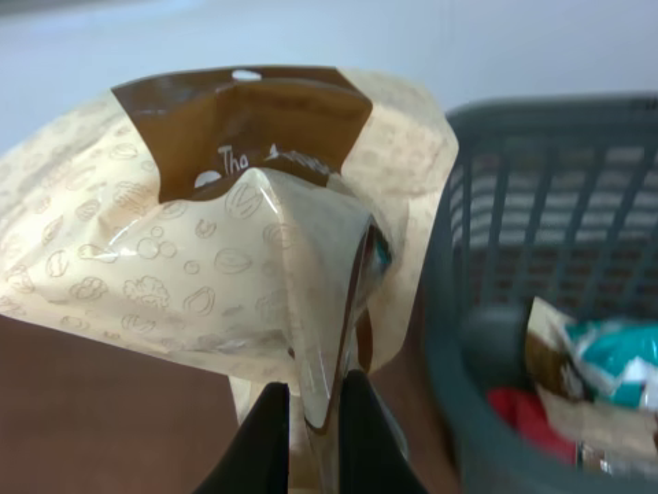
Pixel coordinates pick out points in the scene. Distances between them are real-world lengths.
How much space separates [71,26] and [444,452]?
583mm

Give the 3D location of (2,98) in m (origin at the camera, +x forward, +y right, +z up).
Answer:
(0.498, -0.389, 0.177)

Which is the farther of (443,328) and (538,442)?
(538,442)

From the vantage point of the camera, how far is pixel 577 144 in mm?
379

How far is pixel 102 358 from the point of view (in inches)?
22.57

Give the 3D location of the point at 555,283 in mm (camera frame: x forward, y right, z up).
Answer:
(493, 242, -39)

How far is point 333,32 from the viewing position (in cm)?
44.3

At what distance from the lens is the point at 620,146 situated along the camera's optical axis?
0.377m

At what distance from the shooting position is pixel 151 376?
0.549 m

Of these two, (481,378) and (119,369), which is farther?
(119,369)

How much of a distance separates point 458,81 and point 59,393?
0.606m

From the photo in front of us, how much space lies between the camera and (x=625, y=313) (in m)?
0.512

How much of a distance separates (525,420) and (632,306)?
190 millimetres

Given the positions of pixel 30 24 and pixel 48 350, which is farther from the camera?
pixel 48 350

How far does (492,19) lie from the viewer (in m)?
0.430

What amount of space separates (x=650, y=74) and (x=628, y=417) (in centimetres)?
34.1

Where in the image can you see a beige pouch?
(170, 233)

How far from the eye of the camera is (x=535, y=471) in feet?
0.656
